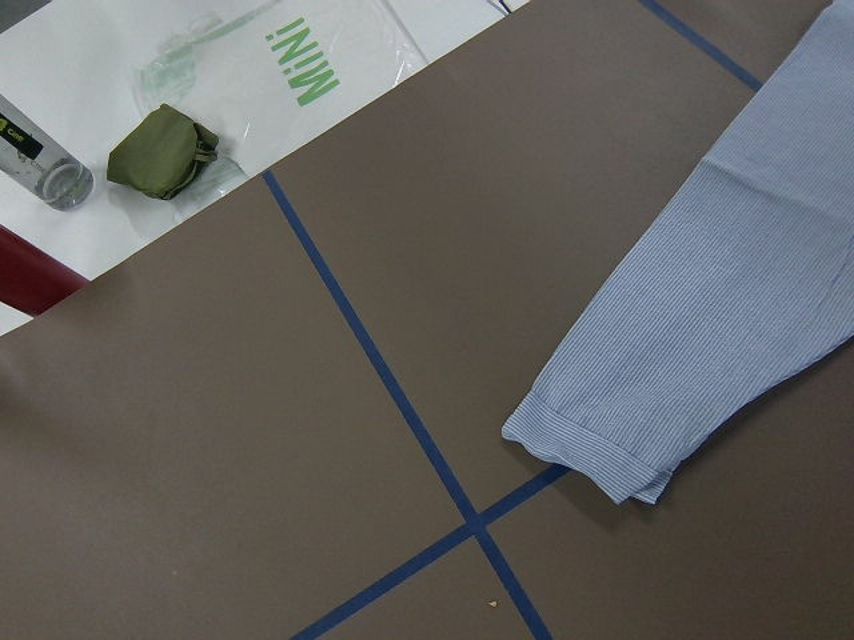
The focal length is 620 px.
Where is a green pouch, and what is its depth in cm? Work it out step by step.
Location: (170, 147)
Edges: (132, 186), (196, 123)
Size in the image = √((196 - 132)² + (186 - 123)²) = 90 px
Real size ≈ 10.7 cm
Depth = focal length · real size / size in the image = 620 · 10.7 / 90 = 73.7 cm
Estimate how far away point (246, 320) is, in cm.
55.1
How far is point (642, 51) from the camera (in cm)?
57.1
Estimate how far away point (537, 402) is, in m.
0.458
